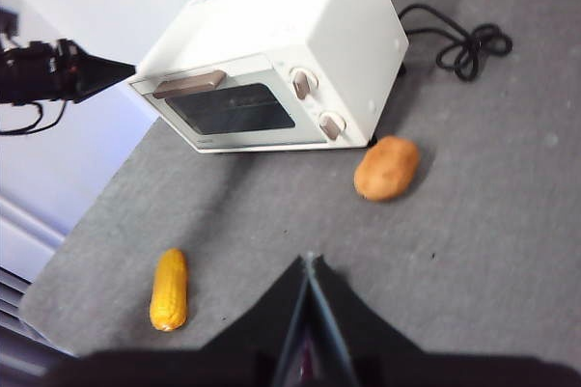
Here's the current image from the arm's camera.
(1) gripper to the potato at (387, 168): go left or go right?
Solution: right
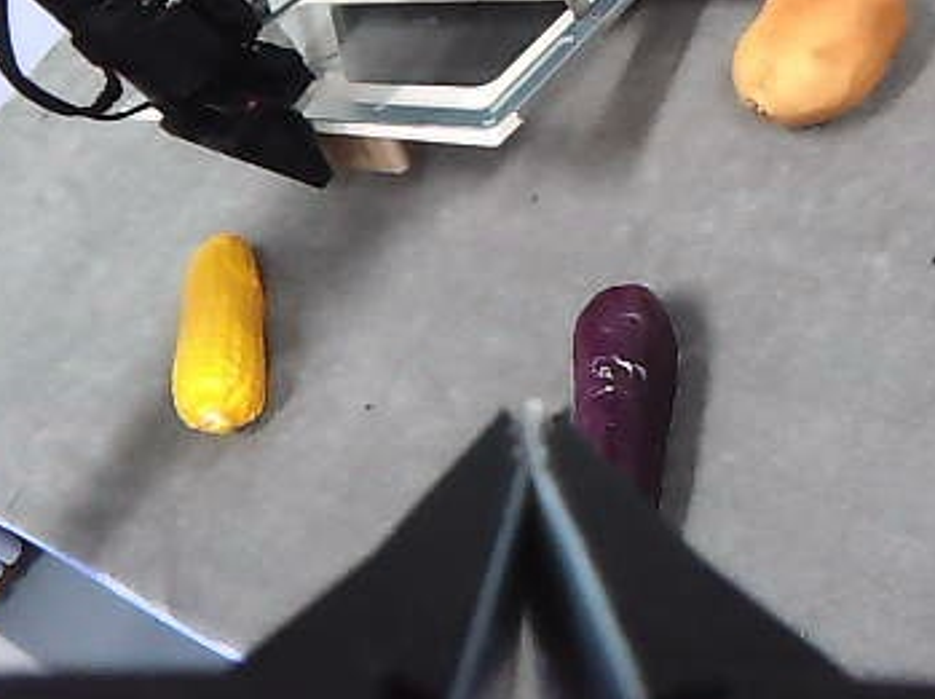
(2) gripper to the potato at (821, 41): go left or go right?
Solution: right
